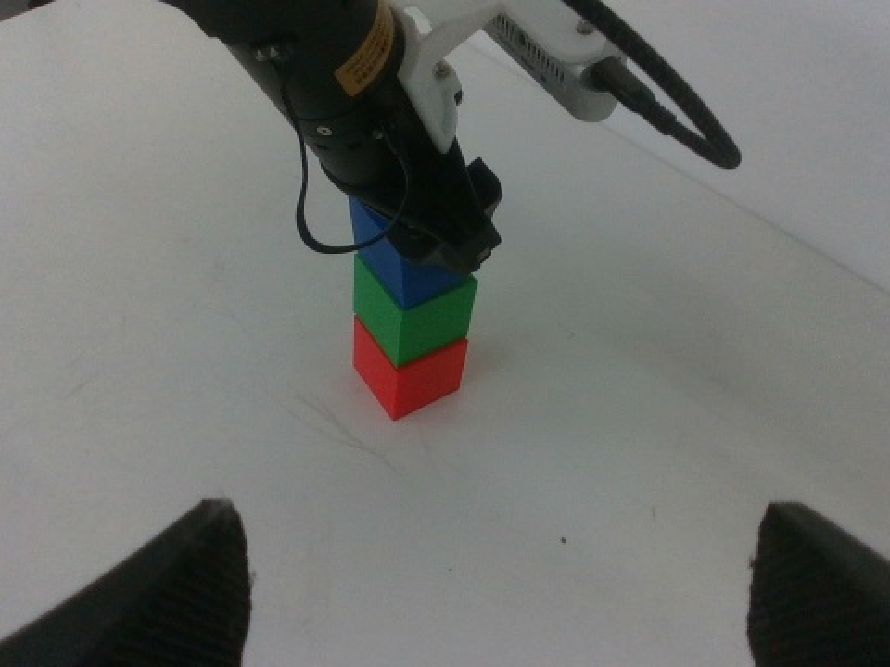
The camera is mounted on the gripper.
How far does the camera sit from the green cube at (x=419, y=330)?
46.8 cm.
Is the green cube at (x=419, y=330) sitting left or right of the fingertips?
Left, judging by the image.
